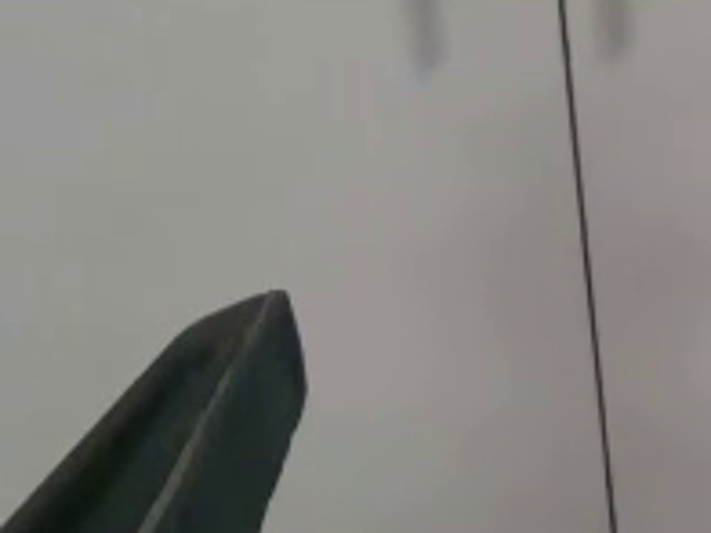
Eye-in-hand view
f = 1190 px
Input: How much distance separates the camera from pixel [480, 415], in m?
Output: 0.652 metres.
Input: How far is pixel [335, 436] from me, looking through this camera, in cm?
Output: 67.4 centimetres.
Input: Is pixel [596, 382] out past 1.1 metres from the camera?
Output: No.
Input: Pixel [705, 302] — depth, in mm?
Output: 587 millimetres.
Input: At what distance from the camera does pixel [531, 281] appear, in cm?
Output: 59.4 centimetres.
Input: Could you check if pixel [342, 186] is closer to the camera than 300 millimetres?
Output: No.
